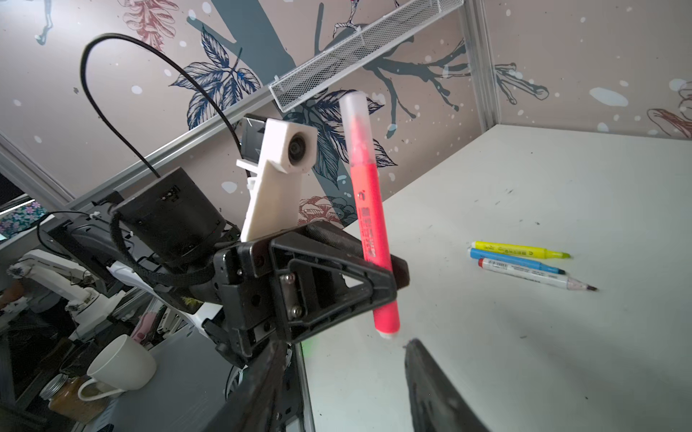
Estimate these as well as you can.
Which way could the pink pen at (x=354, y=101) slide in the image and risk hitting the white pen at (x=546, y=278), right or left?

Right.

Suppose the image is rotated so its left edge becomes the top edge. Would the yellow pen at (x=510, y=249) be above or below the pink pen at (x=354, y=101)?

Below.

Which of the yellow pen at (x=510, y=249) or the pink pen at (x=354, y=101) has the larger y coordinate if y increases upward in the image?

The pink pen.

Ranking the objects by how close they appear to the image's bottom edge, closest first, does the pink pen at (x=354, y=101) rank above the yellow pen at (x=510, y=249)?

No.

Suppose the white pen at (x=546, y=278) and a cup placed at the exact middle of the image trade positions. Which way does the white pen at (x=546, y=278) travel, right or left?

Left.

